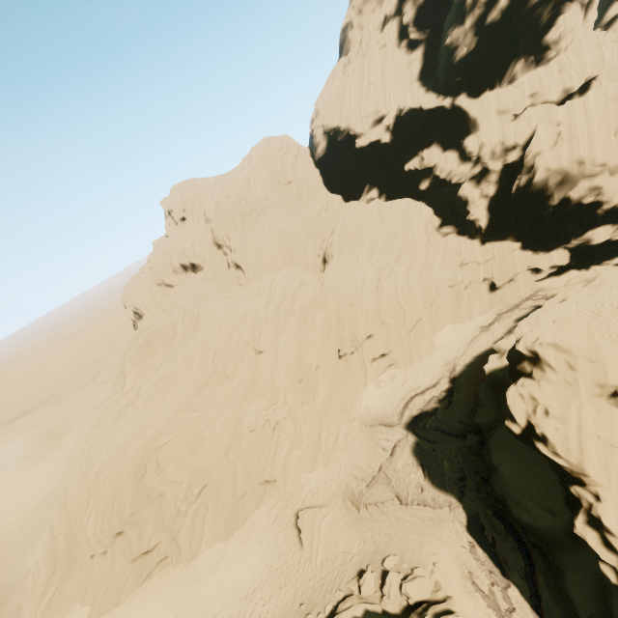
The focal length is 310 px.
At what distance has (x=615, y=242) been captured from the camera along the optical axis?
31.8 meters

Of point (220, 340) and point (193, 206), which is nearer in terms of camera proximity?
point (220, 340)

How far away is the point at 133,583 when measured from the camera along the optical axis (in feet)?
77.2

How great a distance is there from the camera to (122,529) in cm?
2283

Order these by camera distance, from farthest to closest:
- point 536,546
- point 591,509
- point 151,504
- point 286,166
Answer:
point 286,166
point 151,504
point 536,546
point 591,509

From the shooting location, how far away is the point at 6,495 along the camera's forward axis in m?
39.0

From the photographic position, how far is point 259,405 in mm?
28938

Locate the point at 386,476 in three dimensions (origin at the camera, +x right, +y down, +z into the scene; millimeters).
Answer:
(6163, 13284, 24500)

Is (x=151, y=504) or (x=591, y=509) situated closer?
(x=591, y=509)

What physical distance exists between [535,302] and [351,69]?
1584 inches

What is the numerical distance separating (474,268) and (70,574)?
157 feet

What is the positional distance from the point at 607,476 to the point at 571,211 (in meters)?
29.3

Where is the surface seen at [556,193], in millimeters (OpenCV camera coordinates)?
(24448, -11390, 30500)

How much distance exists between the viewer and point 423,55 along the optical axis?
37.8 meters

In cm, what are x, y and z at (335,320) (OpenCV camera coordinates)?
(289, 121, 3366)

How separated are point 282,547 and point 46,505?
31.5m

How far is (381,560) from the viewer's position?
19641 mm

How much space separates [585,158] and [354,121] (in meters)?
27.1

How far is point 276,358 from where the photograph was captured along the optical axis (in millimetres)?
30094

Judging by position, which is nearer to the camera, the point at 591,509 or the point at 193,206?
the point at 591,509

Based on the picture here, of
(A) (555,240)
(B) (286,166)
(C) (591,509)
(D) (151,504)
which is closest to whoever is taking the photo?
(C) (591,509)

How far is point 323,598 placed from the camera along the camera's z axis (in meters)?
19.5

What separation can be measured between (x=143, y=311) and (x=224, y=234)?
18.6 meters
